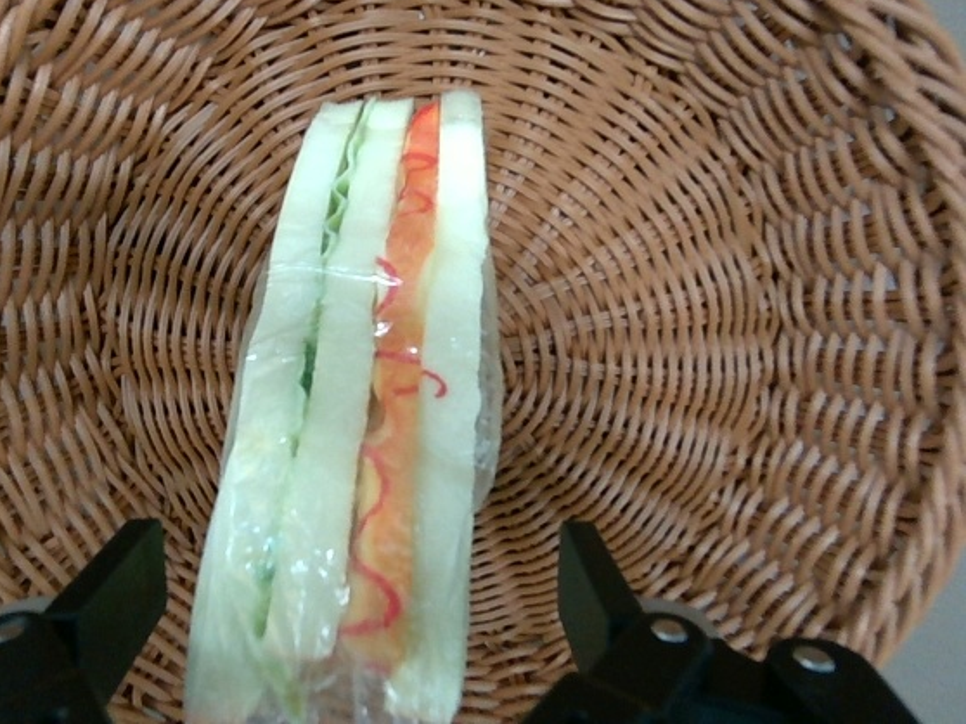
(1) fingertips to the sandwich at column 360, row 446 under 20 millimetres? Format: JSON
Solution: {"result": false}
